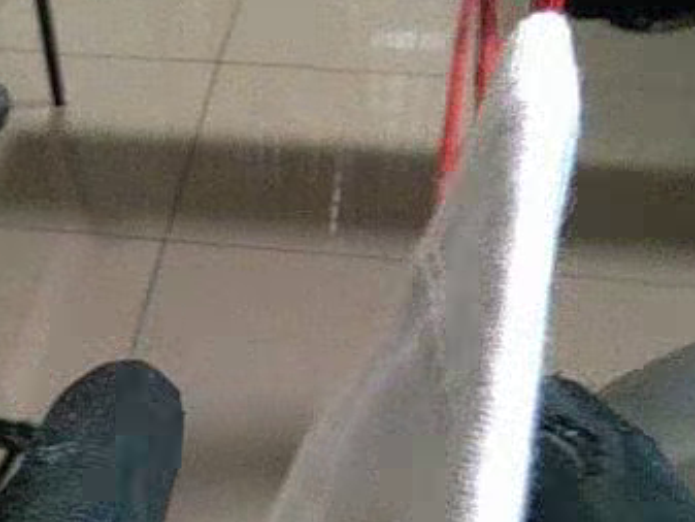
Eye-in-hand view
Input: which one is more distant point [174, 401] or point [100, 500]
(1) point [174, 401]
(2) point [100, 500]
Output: 1
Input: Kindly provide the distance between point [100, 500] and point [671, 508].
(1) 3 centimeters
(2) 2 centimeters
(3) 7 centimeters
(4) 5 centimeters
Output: 4
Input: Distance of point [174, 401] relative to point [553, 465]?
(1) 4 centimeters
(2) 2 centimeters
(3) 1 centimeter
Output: 1
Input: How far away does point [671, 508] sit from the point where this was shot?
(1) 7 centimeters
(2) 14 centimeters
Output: 1
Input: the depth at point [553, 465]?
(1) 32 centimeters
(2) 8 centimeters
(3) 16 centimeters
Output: 2
